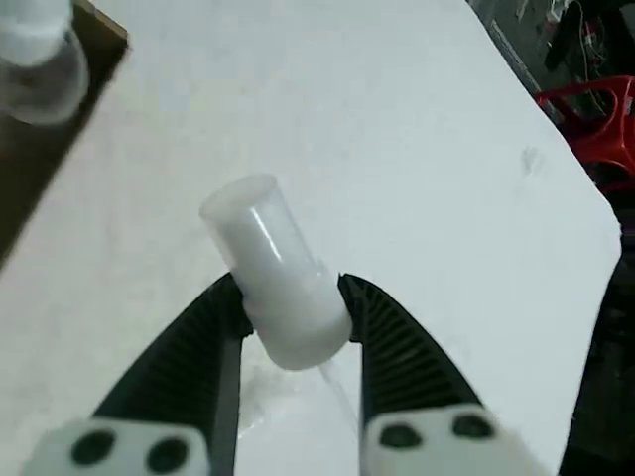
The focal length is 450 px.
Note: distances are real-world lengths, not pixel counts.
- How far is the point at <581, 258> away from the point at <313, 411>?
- around 37.3 centimeters
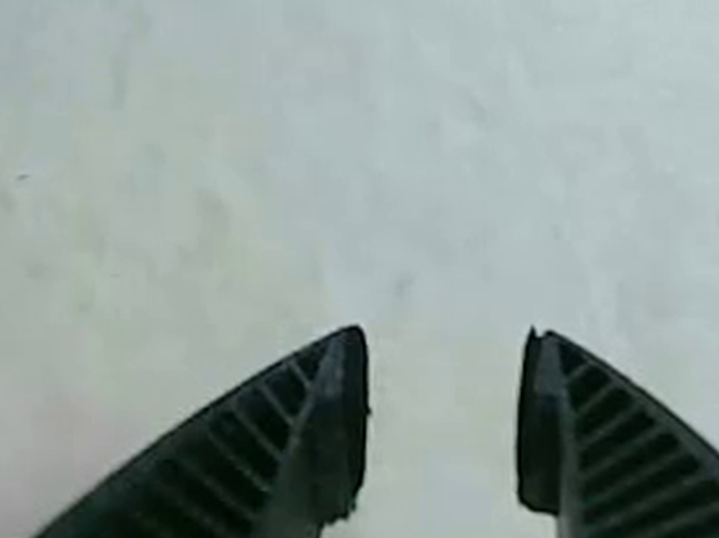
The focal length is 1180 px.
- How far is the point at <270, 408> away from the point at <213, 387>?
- around 9.8 centimeters
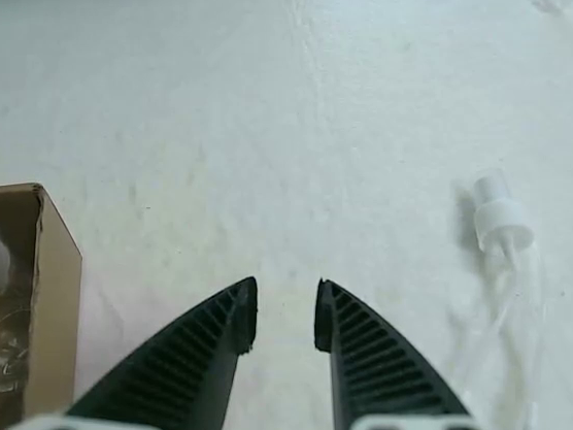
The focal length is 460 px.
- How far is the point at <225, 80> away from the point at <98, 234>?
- around 12.8 centimeters
